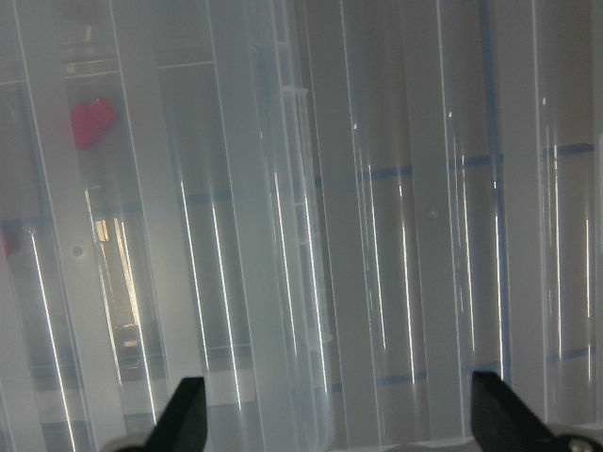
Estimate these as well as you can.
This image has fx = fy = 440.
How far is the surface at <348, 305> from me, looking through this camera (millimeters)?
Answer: I'd estimate 496 mm.
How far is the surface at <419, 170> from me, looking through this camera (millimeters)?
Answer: I'd estimate 478 mm.
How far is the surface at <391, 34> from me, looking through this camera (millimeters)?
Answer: I'd estimate 457 mm.
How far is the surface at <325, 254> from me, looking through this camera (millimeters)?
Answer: I'd estimate 485 mm.
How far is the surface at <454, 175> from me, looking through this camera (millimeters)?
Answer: I'd estimate 480 mm.
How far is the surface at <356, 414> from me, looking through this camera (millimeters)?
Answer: I'd estimate 516 mm.
